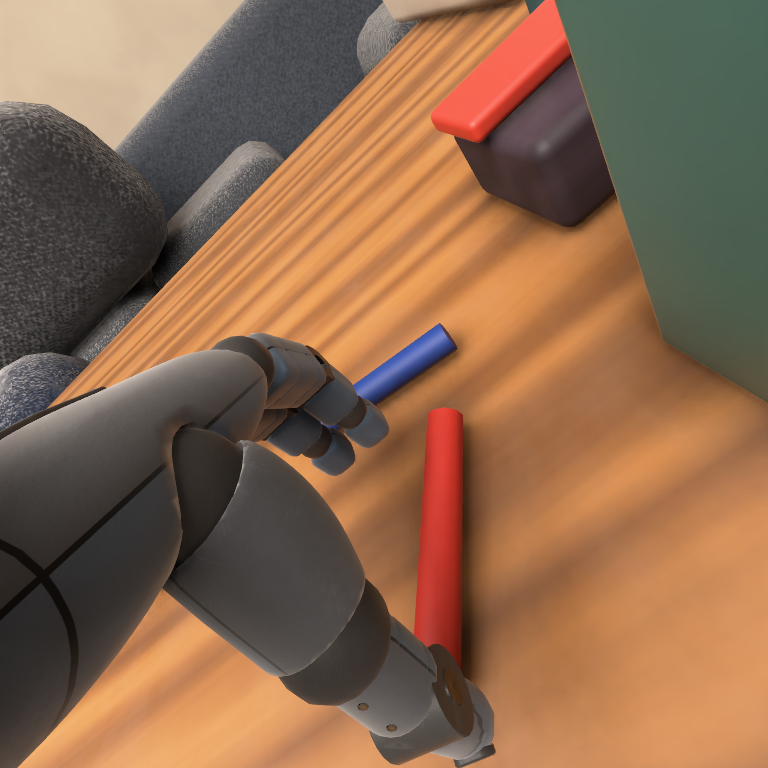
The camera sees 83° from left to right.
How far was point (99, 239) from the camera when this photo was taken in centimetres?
95.5

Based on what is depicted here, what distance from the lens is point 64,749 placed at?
240 millimetres

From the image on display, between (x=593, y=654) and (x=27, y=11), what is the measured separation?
2312 mm

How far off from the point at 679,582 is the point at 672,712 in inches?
1.21

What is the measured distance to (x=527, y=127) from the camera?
0.635ft

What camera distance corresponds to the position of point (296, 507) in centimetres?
7.3

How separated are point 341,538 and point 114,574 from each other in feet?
0.125

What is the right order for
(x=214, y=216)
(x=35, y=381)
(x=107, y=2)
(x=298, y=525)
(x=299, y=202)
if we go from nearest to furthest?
(x=298, y=525) < (x=299, y=202) < (x=35, y=381) < (x=214, y=216) < (x=107, y=2)

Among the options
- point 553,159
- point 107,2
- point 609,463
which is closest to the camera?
point 609,463

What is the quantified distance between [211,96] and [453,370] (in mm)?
1543

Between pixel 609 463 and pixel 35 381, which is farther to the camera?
pixel 35 381

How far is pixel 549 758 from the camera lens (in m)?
0.116

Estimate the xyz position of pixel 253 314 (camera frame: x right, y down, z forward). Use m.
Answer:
(-0.123, -0.065, 0.408)

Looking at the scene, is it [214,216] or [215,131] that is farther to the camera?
[215,131]

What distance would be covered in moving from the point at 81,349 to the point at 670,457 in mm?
1352

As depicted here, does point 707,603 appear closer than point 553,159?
Yes

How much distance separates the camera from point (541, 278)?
21.0cm

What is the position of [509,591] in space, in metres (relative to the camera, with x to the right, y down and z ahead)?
(0.042, 0.069, 0.144)

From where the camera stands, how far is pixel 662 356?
155mm

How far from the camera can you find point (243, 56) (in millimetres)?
1314

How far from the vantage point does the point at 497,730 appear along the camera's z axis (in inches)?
4.98

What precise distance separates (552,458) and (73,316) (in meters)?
1.209

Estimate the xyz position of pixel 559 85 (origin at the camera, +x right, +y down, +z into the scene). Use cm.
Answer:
(7.9, -13.5, 19.6)
